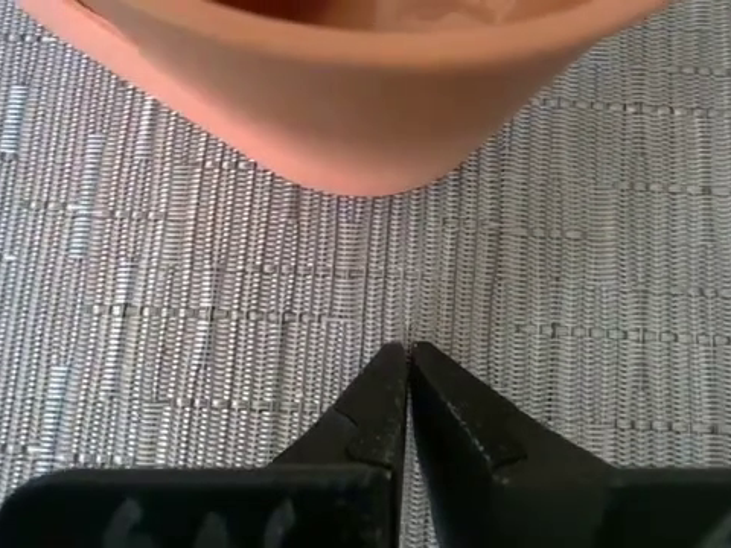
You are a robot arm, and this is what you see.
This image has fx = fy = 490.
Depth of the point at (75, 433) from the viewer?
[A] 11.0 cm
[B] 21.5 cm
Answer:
A
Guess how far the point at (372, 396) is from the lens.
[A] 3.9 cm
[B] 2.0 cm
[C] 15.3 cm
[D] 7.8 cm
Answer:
D
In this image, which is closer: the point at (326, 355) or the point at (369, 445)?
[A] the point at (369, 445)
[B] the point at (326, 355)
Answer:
A
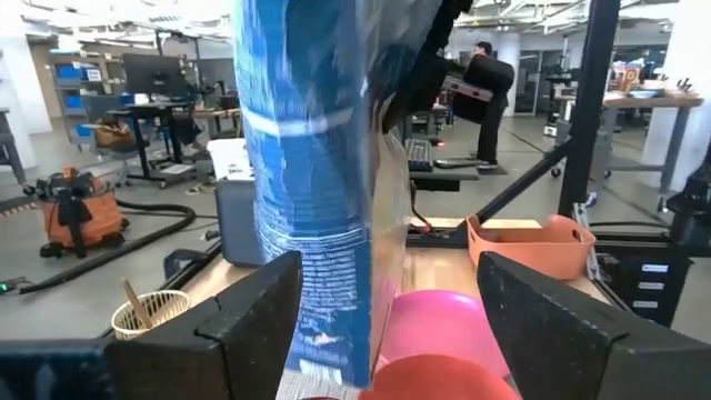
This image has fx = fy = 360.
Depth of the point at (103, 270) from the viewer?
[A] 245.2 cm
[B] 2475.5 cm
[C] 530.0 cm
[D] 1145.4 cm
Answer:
A
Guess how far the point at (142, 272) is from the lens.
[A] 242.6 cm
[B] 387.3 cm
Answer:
A
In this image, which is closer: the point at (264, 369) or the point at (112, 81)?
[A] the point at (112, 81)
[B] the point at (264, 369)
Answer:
B
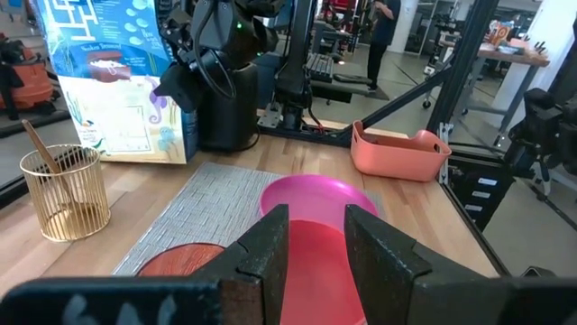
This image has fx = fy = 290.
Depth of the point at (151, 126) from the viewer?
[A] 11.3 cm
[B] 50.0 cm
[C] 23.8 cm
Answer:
B
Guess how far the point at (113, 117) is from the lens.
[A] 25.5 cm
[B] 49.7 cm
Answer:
B
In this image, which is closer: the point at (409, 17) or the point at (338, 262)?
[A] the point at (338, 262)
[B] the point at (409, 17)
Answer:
A
